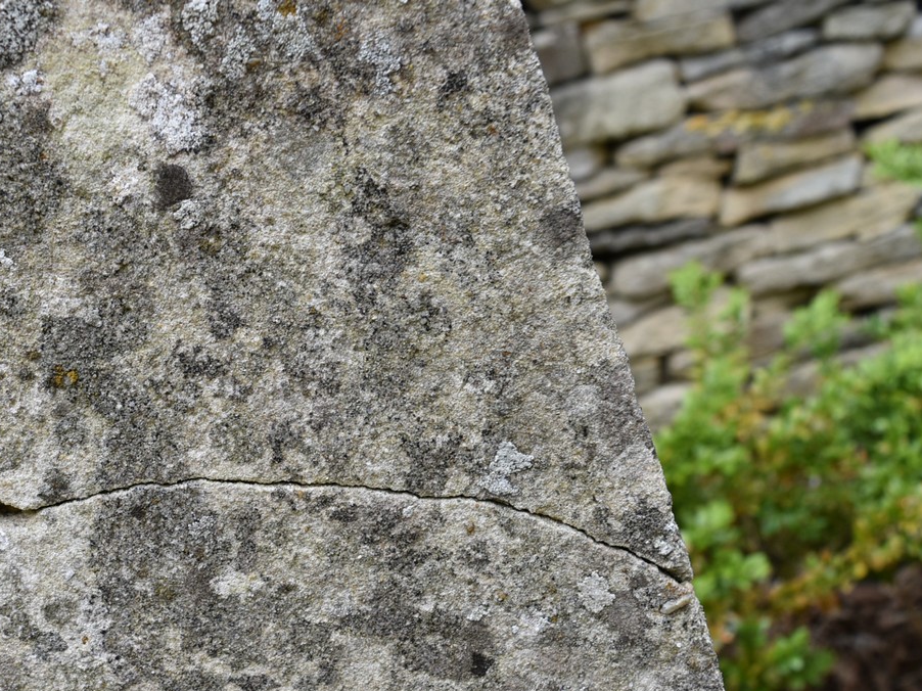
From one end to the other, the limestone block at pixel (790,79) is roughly twenty-six centimetres.
